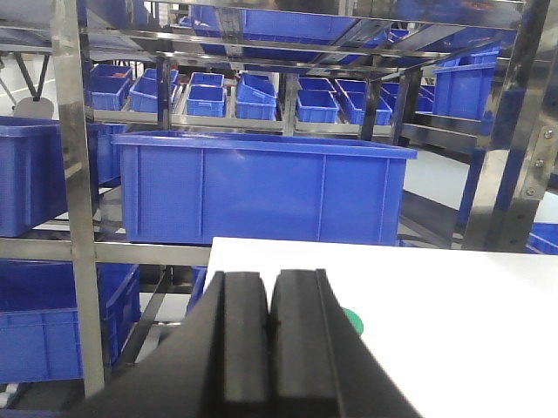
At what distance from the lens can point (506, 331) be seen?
45.5 centimetres

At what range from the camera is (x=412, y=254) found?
61.1cm

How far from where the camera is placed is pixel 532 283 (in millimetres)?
562

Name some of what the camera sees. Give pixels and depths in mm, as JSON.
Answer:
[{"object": "white bench", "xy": [453, 306], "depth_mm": 494}]

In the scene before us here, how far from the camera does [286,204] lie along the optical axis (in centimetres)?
68.3

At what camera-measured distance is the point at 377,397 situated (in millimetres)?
68

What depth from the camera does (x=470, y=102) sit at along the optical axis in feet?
3.835

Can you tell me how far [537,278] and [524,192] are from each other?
8.23 inches

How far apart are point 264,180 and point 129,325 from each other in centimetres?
65.3

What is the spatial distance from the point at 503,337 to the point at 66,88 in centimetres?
63.6

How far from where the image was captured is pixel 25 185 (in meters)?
0.673

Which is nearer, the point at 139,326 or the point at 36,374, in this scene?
the point at 36,374

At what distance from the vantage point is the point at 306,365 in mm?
77

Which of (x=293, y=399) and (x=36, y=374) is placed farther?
(x=36, y=374)

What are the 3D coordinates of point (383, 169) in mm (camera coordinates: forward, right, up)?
(677, 179, 33)

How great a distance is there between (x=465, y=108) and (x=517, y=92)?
1.895ft

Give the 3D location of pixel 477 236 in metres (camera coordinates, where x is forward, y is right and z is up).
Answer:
(0.724, 0.348, -0.077)

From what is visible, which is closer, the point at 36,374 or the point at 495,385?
the point at 495,385
